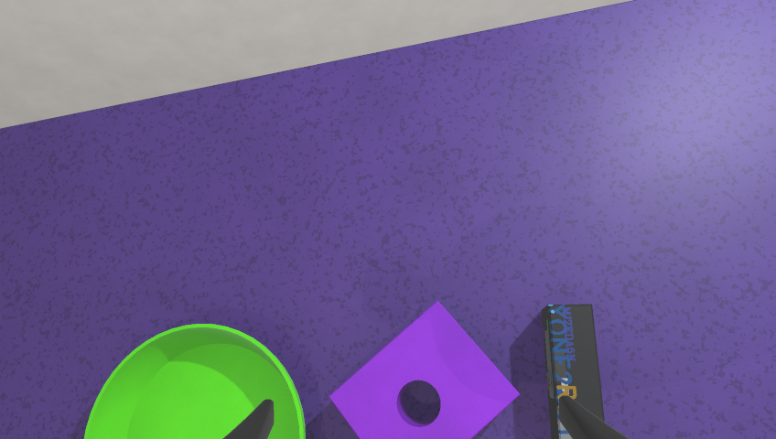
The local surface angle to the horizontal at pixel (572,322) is 0°.
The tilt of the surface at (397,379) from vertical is 90°.
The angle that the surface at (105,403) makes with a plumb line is 12°.
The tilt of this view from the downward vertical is 18°.
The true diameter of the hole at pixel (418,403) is 2.2 centimetres.
